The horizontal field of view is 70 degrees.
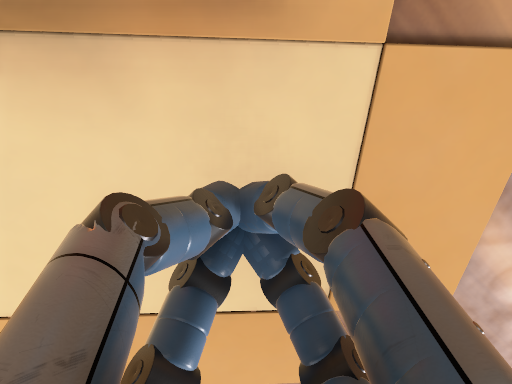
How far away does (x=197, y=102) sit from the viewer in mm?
165

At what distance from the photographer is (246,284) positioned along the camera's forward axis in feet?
0.752

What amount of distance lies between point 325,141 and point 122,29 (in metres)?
0.102

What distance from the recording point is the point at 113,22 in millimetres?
144

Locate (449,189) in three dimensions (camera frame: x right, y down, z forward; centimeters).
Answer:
(10.5, -0.1, 19.8)

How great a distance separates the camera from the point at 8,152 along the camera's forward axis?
172 millimetres

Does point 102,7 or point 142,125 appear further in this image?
point 142,125

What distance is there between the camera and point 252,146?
0.178 m

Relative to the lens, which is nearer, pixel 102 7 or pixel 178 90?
pixel 102 7

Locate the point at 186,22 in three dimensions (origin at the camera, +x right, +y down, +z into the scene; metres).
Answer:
(-0.028, -0.068, 0.146)

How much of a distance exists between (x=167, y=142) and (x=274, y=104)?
0.176ft

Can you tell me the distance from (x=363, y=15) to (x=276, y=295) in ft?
0.380

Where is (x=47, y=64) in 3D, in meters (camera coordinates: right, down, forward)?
(-0.087, -0.053, 0.152)

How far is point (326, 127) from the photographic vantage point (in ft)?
0.576

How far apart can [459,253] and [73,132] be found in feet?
0.743

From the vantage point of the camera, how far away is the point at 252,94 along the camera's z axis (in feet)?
0.540

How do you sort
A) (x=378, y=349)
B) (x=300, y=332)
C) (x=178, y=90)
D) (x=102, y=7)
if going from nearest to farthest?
1. (x=378, y=349)
2. (x=300, y=332)
3. (x=102, y=7)
4. (x=178, y=90)

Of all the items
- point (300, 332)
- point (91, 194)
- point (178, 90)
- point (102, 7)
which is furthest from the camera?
point (91, 194)

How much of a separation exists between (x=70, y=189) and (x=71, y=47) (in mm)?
70

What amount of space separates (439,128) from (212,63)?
11.3cm

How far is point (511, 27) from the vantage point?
0.522 ft

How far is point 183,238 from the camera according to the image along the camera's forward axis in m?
0.091
